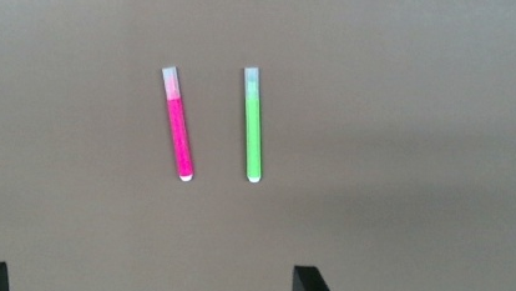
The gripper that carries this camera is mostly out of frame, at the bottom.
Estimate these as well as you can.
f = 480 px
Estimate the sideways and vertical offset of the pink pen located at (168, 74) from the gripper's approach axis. Move 0.3 inches left and 1.8 inches up.
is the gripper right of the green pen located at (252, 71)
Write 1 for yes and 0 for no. 0
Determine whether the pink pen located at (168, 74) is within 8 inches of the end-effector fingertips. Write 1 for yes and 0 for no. 0
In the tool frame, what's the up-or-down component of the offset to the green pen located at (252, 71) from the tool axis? Nudge it 1.9 inches up.
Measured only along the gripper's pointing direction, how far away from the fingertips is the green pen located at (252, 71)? Estimated 15.3 inches.
